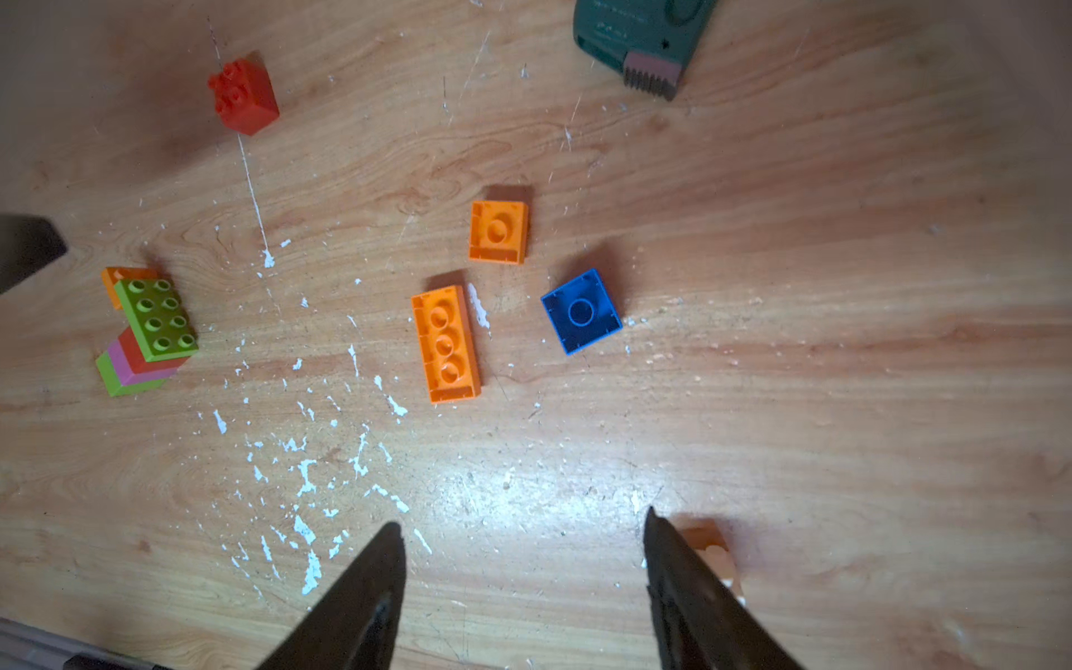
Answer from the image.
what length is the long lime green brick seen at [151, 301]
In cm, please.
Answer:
Roughly 6.5 centimeters
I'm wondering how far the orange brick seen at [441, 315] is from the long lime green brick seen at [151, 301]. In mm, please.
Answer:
Roughly 258 millimeters
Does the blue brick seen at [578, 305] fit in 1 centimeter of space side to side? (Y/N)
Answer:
N
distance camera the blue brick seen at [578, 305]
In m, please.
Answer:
Roughly 0.196 meters
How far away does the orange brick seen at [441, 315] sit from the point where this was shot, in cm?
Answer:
Roughly 23.2 centimeters
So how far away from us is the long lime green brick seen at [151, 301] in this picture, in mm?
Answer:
Roughly 300 millimeters
